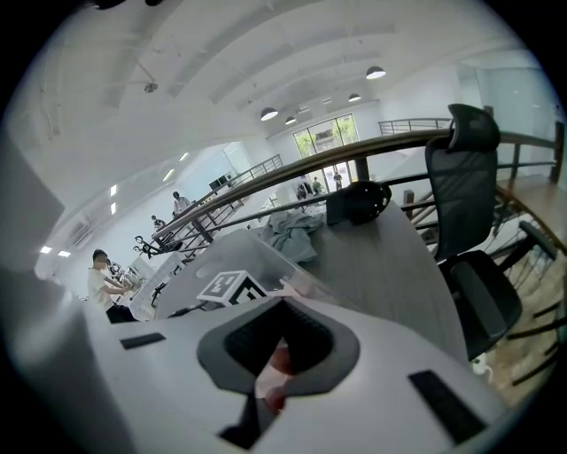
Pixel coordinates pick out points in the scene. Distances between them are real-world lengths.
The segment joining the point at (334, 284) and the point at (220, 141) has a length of 179.7 inches.
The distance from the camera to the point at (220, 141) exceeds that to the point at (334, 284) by 117.9 inches.
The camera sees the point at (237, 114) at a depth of 152.5 inches.
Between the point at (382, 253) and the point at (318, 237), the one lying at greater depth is the point at (318, 237).
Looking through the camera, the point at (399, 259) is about 12.2 inches away.
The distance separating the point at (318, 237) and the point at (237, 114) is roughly 223.8 inches.
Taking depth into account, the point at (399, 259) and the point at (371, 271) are 3.6 inches apart.
